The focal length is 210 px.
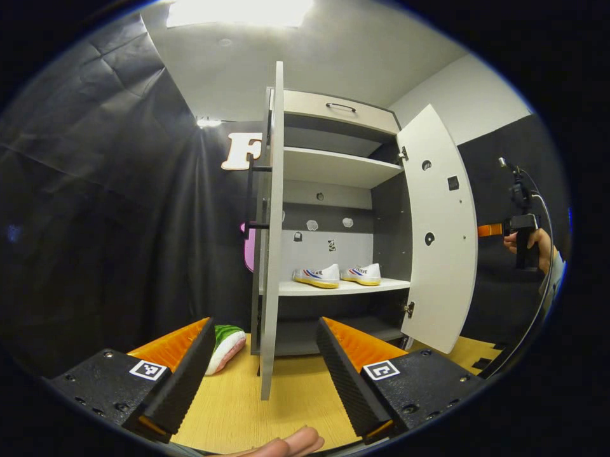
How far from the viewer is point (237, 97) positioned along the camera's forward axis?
117.2 cm

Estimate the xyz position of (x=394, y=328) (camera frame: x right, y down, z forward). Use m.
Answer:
(0.323, 0.373, 0.561)

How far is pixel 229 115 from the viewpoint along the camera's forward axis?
45.88 inches

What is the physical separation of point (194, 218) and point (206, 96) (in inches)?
44.31

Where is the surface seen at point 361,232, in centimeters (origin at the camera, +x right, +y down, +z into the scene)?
(24.7, 2.0, 85.2)

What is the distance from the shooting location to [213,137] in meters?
1.039

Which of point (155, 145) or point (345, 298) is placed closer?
point (155, 145)

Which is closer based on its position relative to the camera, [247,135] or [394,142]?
[394,142]

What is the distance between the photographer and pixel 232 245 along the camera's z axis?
0.979 m

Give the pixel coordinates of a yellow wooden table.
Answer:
(298,393)

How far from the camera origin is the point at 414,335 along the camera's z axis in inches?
18.36

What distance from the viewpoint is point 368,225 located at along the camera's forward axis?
863mm

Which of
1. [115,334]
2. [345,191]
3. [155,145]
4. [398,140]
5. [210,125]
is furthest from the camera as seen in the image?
[210,125]

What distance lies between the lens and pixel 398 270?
2.141ft

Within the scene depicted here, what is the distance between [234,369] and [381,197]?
2.928ft

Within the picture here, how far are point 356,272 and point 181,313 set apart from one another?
81.7cm

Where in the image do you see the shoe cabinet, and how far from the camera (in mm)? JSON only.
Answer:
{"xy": [340, 168], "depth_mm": 693}

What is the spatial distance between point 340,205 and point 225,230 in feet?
1.922

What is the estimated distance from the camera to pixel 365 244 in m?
0.851
